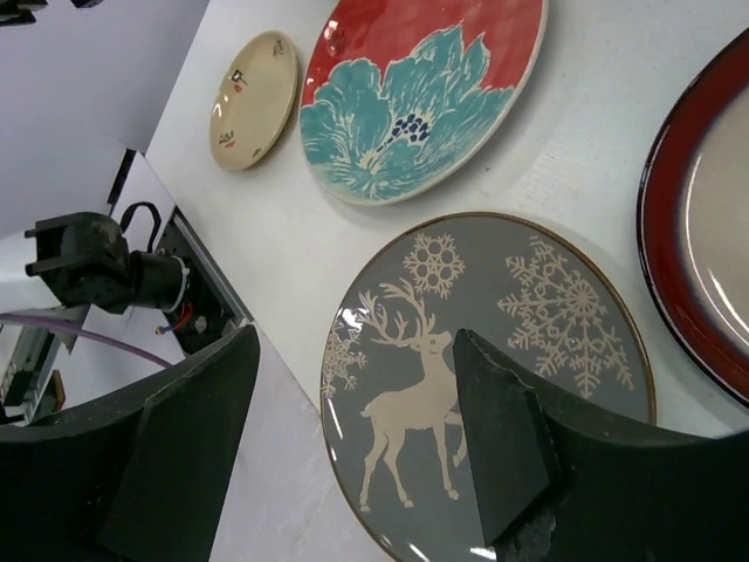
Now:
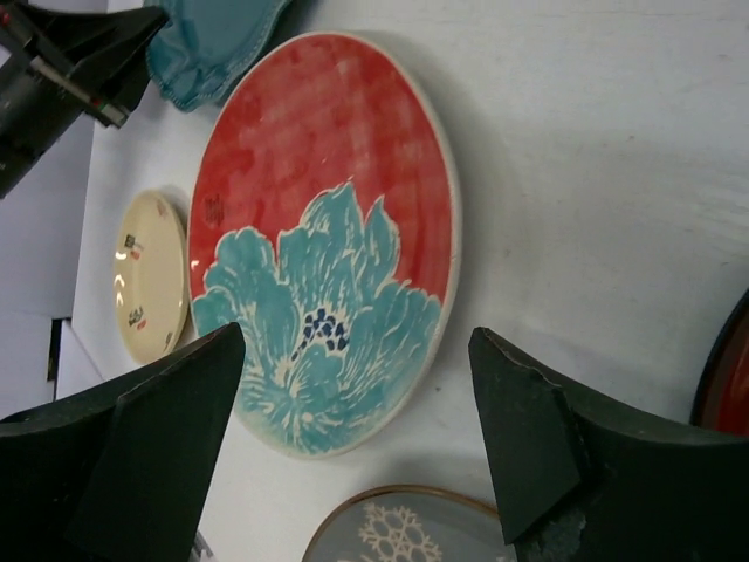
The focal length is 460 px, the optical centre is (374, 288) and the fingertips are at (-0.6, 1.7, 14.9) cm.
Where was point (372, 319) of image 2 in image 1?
[453, 116]
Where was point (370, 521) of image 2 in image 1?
[416, 250]
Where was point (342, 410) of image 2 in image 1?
[414, 175]
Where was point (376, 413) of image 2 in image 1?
[444, 167]
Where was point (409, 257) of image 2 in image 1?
[494, 71]
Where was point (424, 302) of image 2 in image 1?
[499, 94]
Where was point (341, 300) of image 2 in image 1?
[430, 106]
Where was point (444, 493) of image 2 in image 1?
[481, 215]
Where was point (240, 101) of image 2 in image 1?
out of view
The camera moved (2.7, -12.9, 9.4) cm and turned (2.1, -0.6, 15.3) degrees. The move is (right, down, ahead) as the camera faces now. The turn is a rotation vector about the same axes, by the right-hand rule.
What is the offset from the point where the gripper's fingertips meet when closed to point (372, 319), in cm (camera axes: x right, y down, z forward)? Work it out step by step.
Same point in image 1: (453, 116)
Lens distortion: small
Without the rotation = (453, 116) rotated by (-2.1, 0.6, -15.3) degrees = (411, 119)
Shift in y = 119 - 319 = -200 px
Pixels from centre = 119 - 288 = -169 px
Depth = (focal length * move down - pixels from centre * move ahead) / shift = (460 * (-12.9) - (-169) * 9.4) / (-200) = (-5934 - (-1588.6)) / (-200) = -4345.4 / (-200) = 21.7 cm
Right of the camera = (x - centre x) * depth / focal length = (372 - 374) * 21.7 / 460 = -0.1 cm
Down from the camera = (y - centre y) * depth / focal length = (319 - 288) * 21.7 / 460 = 1.5 cm
From the fingertips = (right, down, depth) - fingertips = (-0.1, 1.5, 21.7) - (-0.6, 1.7, 14.9) = (0.5, -0.2, 6.8) cm
Between the fingers? no
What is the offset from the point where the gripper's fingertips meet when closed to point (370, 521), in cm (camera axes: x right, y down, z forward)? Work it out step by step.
Same point in image 1: (416, 250)
Lens distortion: small
Without the rotation = (416, 250) rotated by (-2.1, 0.6, -15.3) degrees = (411, 256)
Shift in y = 256 - 521 = -265 px
Pixels from centre = 256 - 288 = -32 px
Depth = (focal length * move down - pixels from centre * move ahead) / shift = (460 * (-12.9) - (-32) * 9.4) / (-265) = (-5934 - (-300.8)) / (-265) = -5633.2 / (-265) = 21.3 cm
Right of the camera: about -0.2 cm
Down from the camera: about 11.0 cm
From the fingertips = (right, down, depth) - fingertips = (-0.2, 11.0, 21.3) - (-0.6, 1.7, 14.9) = (0.4, 9.3, 6.4) cm
Between the fingers? no
